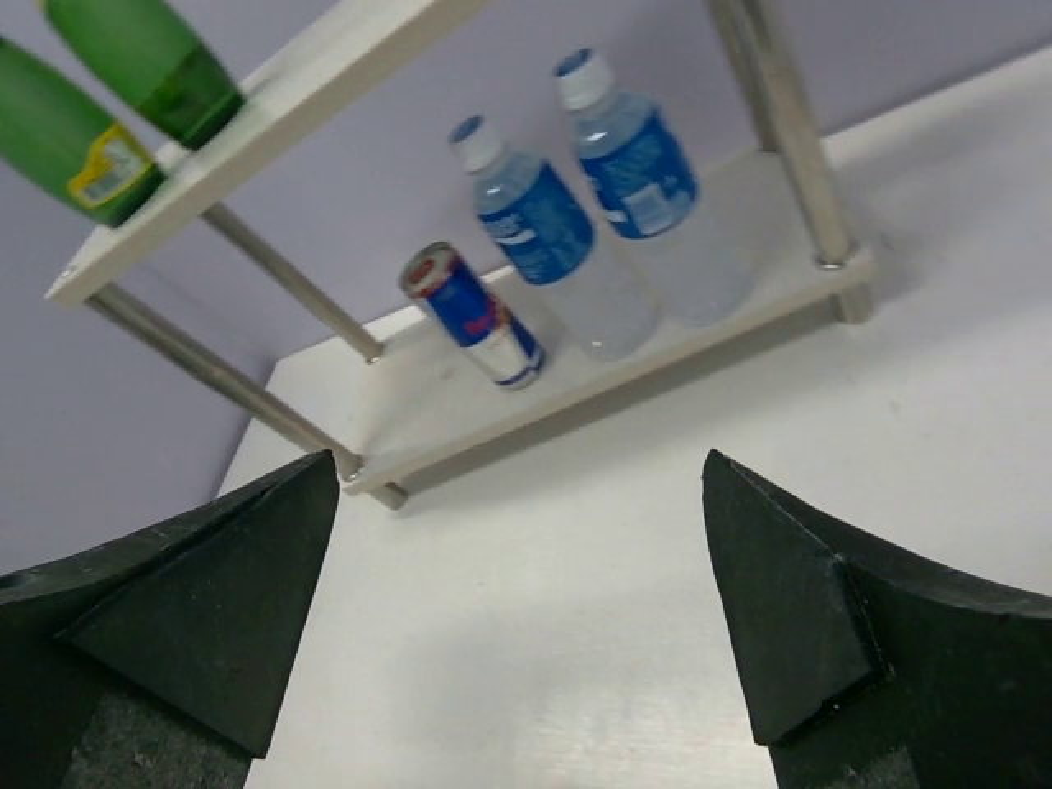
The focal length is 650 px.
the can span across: 4.5 cm
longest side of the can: 14.3 cm
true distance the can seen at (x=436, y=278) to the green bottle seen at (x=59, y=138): 24.7 cm
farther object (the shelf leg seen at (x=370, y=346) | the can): The shelf leg
